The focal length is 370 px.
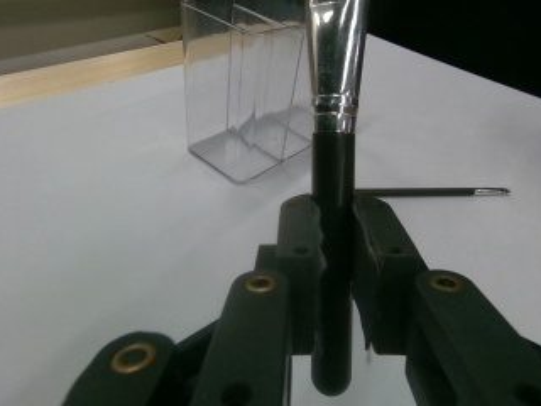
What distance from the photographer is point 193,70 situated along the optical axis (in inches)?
8.95

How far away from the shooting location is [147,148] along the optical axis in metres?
0.27

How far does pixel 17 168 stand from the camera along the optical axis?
237 mm

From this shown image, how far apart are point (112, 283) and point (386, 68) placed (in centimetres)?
41.1

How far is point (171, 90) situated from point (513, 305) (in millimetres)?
312

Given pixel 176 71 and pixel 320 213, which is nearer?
pixel 320 213

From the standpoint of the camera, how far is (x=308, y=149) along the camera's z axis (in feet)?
0.97

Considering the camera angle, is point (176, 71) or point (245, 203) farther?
point (176, 71)

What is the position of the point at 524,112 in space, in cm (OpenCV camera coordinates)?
(30.4, -10.8, 41.4)

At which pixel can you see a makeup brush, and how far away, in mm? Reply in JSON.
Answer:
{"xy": [333, 161], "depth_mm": 83}

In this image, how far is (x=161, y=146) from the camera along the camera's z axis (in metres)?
0.27

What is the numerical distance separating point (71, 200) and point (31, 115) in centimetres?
10.3

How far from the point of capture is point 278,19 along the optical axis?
269 millimetres

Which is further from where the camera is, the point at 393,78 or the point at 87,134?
the point at 393,78

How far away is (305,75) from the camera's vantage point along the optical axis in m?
0.24

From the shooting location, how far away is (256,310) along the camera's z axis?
6.0 cm

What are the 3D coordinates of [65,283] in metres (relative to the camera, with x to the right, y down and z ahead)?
(-0.097, 0.038, 0.181)

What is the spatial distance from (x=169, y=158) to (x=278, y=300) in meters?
0.22
